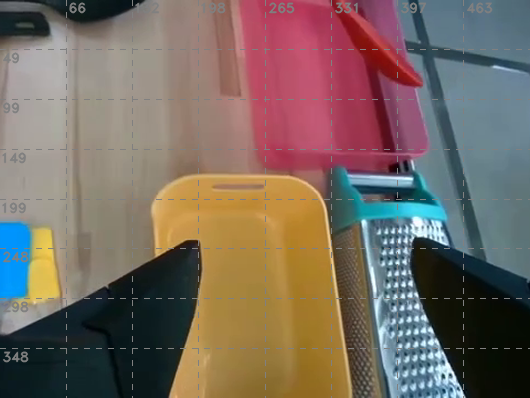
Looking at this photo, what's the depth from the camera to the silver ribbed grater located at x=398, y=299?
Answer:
Approximately 298 mm
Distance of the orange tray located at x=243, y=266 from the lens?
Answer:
Approximately 353 mm
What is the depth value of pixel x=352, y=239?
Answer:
Approximately 322 mm
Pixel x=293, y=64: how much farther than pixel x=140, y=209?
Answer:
Approximately 102 mm
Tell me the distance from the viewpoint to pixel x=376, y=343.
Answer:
Approximately 288 mm
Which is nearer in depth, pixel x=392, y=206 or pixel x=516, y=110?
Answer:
Pixel x=392, y=206
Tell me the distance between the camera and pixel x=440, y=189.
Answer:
Approximately 1619 mm
